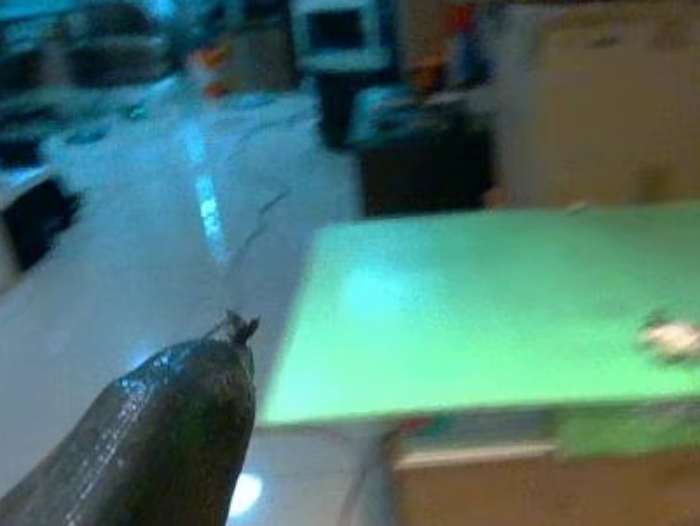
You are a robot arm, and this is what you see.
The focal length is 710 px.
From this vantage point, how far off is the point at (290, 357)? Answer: About 62.4 cm from the camera.
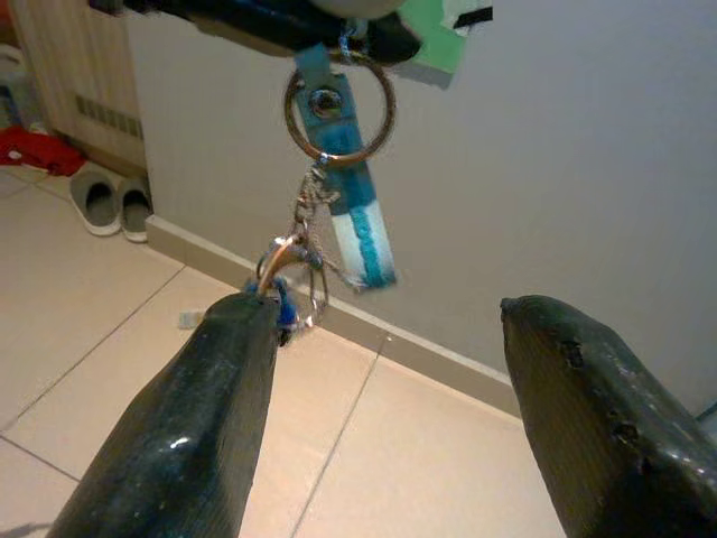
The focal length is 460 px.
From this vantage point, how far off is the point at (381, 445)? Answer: About 88.4 cm from the camera.
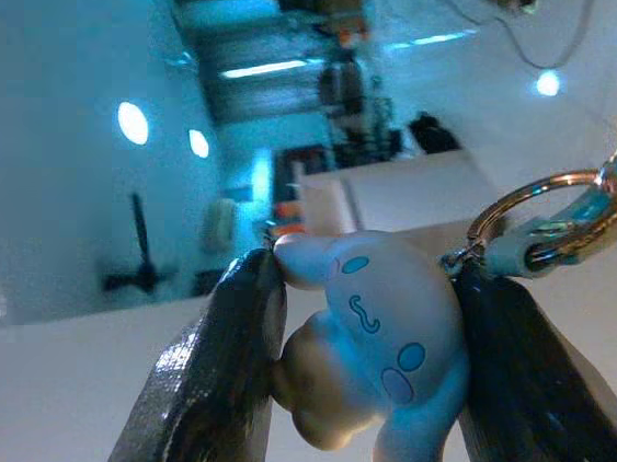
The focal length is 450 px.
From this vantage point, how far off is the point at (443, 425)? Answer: About 7.3 cm from the camera.
